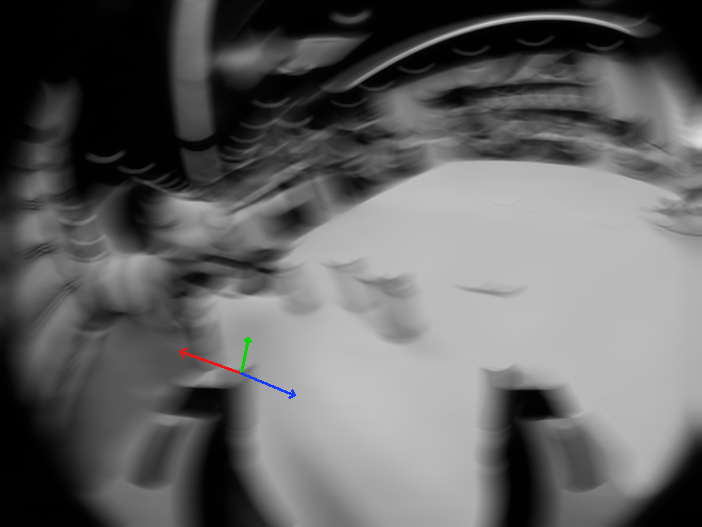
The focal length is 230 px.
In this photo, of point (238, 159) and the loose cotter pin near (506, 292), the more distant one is point (238, 159).
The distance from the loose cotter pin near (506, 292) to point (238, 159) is 18 ft.
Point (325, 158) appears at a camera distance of 6 ft.
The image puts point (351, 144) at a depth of 7 ft.
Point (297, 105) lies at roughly 5 ft from the camera.
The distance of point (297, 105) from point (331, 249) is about 6 ft.
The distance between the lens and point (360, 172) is 7 ft.
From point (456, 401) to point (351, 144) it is 8 ft.
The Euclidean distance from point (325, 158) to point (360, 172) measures 2 ft.
